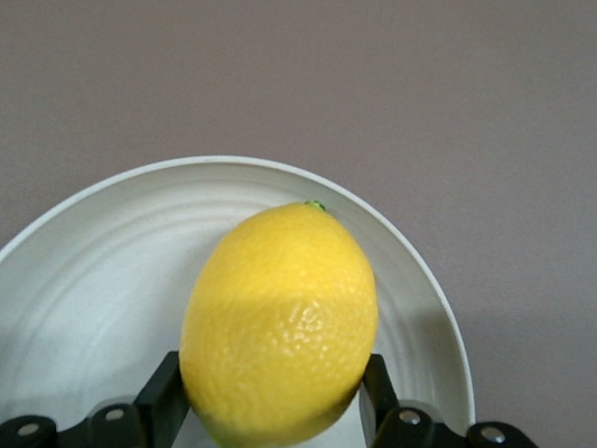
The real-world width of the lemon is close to 7 centimetres.
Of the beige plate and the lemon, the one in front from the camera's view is the lemon.
